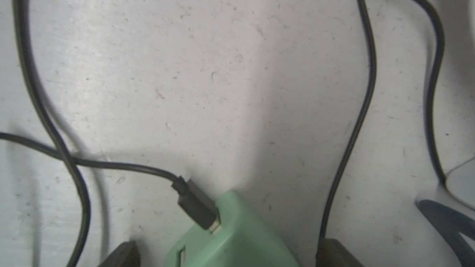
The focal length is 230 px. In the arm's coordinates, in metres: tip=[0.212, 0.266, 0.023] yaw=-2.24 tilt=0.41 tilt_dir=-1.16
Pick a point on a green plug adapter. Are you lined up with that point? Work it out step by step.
Green plug adapter: at (235, 259)
Going straight down, the gripper lands at: (221, 248)
Offset right in the picture ≈ 0.000 m
Offset up in the picture ≈ 0.009 m, after correcting for the viewing angle (in raw pixels, the point is below the landing spot)
Picture right, in the arm's axes = (cos(yaw), sin(yaw)) = (cos(-2.24), sin(-2.24)) = (-0.620, -0.784)
Picture up, in the arm's axes = (-sin(yaw), cos(yaw)) = (0.784, -0.620)
Move = offset right × picture right + offset up × picture up = 0.000 × (-0.620, -0.784) + 0.009 × (0.784, -0.620) = (0.007, -0.006) m
Goal = tip + move = (0.212, 0.266) + (0.007, -0.006) = (0.219, 0.260) m
Distance to move = √(0.007² + (-0.006)²) = 0.009 m
Lined up (within 0.02 m)? 0.009 < 0.02, so yes
